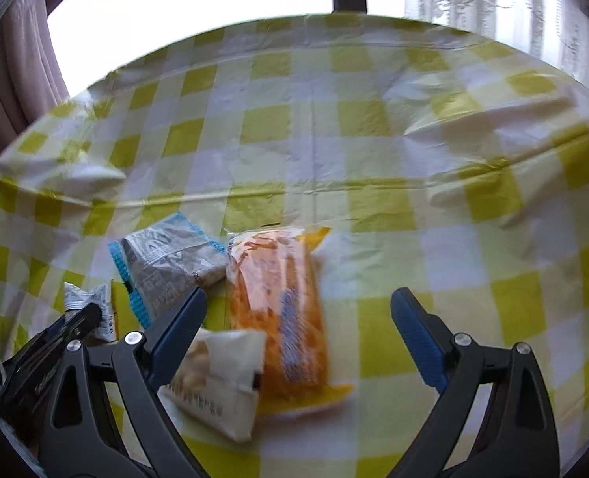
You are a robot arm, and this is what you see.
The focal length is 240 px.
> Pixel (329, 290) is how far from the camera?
6.4 inches
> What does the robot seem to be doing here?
It seems to be reaching toward a group of small wrapped packets on a table, perhaps to pick one up.
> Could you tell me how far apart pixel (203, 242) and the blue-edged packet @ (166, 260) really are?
1.7 inches
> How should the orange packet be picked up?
Grip it gently across its narrower sides so the wrapper and whatever is inside don't get crushed.
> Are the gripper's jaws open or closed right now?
They are open.
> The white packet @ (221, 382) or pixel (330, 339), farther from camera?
pixel (330, 339)
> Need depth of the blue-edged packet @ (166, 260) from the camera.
5.8 inches
